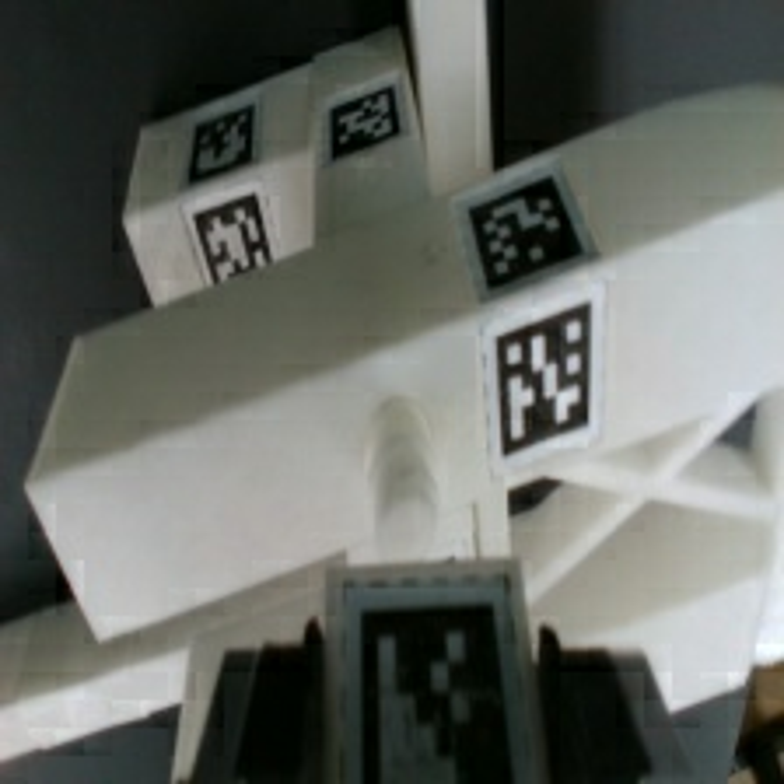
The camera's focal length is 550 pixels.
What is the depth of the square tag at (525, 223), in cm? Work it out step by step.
Actual size ≈ 2.4 cm
Edges: (468, 247), (574, 203)
Apparent size = √((574 - 468)² + (247 - 203)²) = 115 px
Depth = focal length · actual size / apparent size = 550 · 2.4 / 115 = 11.5 cm
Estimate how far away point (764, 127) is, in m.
0.121
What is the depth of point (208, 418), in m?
0.114
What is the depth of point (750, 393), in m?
0.127
